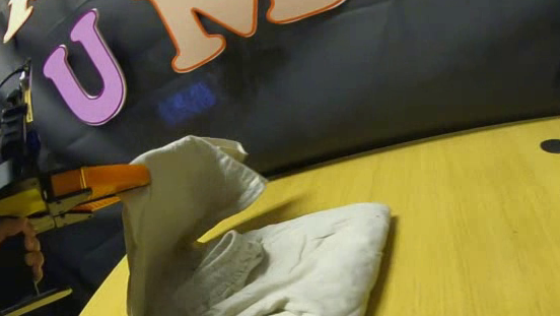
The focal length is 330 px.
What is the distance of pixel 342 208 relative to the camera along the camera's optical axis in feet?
1.442

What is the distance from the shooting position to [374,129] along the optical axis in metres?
0.628

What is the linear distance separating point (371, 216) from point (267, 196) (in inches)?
13.64

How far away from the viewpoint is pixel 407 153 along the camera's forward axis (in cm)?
58.9

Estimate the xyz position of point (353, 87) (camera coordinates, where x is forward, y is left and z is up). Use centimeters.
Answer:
(60.0, -13.0, 15.4)

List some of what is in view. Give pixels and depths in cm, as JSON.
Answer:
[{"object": "yellow wood-grain table", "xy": [535, 288], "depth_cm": 19.8}]

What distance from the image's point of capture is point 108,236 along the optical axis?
0.903 metres

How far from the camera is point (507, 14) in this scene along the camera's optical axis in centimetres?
42.9

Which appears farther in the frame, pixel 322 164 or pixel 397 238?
pixel 322 164

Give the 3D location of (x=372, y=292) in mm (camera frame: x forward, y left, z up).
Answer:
(305, -94, -159)

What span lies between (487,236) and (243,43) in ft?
1.915

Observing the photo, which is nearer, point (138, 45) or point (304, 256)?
point (304, 256)

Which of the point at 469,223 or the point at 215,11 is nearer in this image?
the point at 469,223

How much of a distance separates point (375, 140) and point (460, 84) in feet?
0.710

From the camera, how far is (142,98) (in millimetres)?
722

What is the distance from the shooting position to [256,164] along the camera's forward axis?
0.755 m

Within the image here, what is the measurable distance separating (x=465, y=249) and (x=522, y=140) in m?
0.304

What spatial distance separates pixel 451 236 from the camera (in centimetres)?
32.4
